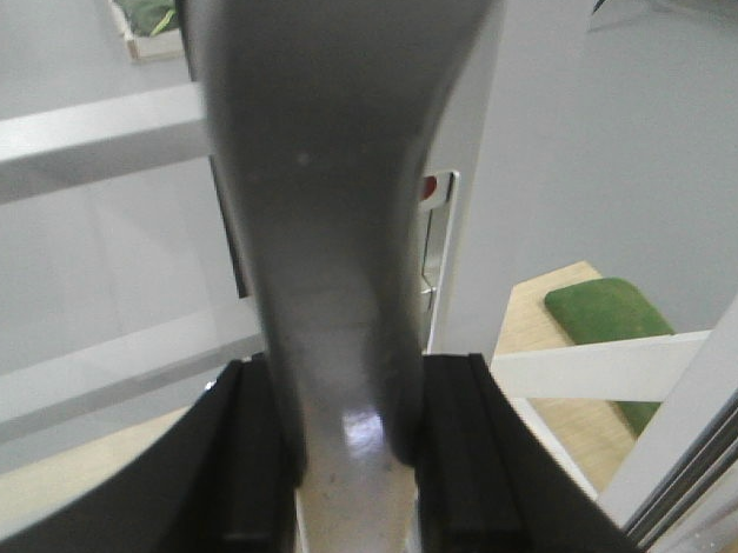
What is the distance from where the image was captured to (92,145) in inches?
7.04

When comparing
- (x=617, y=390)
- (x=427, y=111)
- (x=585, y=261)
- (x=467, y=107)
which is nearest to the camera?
(x=427, y=111)

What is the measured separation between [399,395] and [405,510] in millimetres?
39

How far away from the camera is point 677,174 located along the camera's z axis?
171.7cm

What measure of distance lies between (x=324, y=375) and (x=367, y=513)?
0.146ft

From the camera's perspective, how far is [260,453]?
0.091 m

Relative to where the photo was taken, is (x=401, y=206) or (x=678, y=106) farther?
(x=678, y=106)

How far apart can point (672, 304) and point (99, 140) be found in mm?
1443

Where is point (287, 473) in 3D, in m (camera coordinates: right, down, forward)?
(-0.013, 0.031, 0.093)

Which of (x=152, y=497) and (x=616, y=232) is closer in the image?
(x=152, y=497)

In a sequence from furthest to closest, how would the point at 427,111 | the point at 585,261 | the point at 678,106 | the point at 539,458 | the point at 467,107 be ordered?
the point at 678,106 > the point at 585,261 > the point at 467,107 > the point at 539,458 > the point at 427,111

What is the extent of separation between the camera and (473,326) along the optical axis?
1.011 feet

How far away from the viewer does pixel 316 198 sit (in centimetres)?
6.6

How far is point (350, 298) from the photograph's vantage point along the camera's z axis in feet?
0.246

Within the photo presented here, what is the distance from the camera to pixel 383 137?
0.062 metres

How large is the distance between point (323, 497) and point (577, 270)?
4.570ft

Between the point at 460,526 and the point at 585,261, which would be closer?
the point at 460,526

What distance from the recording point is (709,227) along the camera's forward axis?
1557 millimetres

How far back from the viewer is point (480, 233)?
0.260 metres

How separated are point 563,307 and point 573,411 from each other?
9.49 inches

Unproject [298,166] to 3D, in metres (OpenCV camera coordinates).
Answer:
(-0.008, -0.012, 0.063)

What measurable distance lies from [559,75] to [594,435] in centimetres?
104.9

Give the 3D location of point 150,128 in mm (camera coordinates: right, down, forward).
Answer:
(-70, -47, 182)
